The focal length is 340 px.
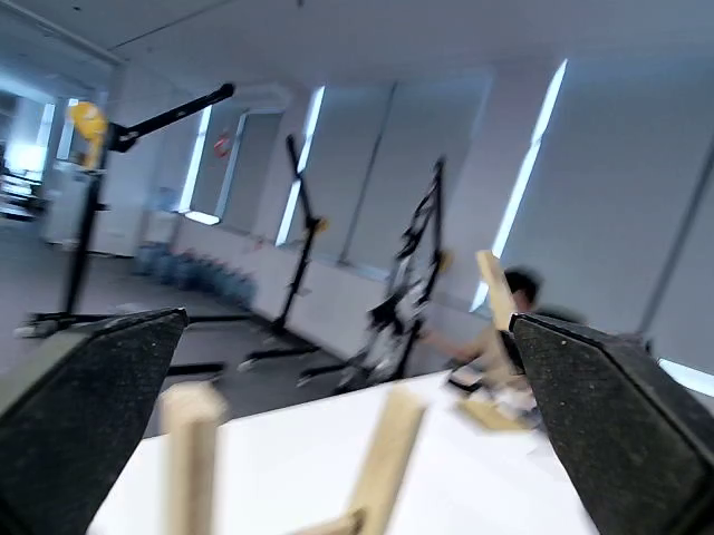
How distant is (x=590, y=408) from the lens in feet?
0.217

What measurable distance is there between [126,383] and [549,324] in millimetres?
98

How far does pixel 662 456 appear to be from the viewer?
0.166 feet

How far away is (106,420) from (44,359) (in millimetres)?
18

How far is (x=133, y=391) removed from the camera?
0.075 meters

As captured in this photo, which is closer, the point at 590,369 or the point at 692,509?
the point at 692,509

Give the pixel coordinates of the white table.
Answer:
(280, 447)

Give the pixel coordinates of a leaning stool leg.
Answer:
(385, 463)

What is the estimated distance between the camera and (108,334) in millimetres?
68

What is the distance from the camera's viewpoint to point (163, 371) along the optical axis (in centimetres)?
8.7

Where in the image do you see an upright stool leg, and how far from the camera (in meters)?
(193,447), 0.163 meters

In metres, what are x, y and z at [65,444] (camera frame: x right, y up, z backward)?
(-0.049, -0.026, -0.056)

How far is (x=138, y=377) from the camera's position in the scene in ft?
0.254

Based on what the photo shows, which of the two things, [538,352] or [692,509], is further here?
[538,352]

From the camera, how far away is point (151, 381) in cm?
8.2

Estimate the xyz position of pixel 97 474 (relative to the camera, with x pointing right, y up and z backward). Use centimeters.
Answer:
(-5.0, -3.5, -6.5)

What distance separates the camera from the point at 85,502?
6.1cm

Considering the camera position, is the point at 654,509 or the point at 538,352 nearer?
the point at 654,509

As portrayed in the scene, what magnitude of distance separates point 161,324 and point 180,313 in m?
0.011
